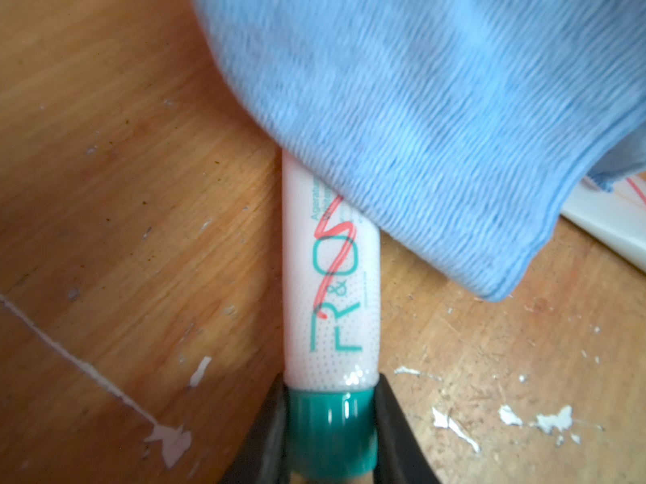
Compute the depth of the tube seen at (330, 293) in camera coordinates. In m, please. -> 0.084 metres
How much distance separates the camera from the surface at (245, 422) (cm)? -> 9.4 centimetres
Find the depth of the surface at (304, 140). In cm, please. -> 9.0 centimetres
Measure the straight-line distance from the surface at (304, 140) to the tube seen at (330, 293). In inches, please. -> 1.9 inches
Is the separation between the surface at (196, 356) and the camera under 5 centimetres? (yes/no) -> no
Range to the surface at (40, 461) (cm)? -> 8.5 centimetres
